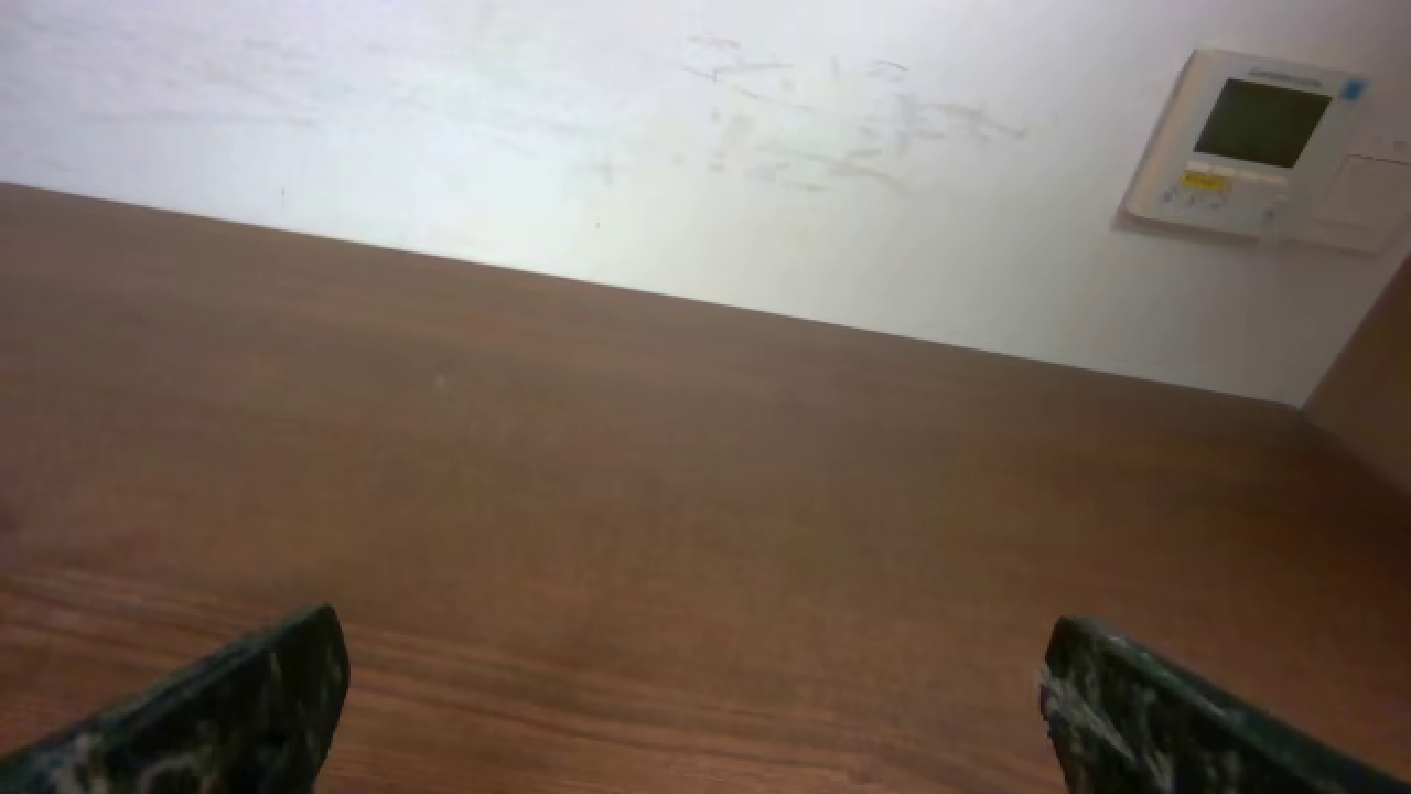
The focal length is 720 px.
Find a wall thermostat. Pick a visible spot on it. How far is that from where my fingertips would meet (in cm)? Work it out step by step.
Where the fingertips would meet: pixel (697, 657), depth ≈ 9.5 cm
Wall thermostat: pixel (1253, 140), depth ≈ 52.7 cm
Ahead = object depth − fingertip depth = 52.7 − 9.5 = 43.2 cm
Right of the fingertips ≈ 41.2 cm
Down from the fingertips ≈ -22.4 cm
Straight-line distance = √(ahead² + right² + down²) = √(43.2² + 41.2² + (-22.4)²) = 63.8 cm
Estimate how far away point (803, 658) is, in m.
0.311
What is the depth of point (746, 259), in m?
0.607
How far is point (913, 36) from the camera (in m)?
0.514
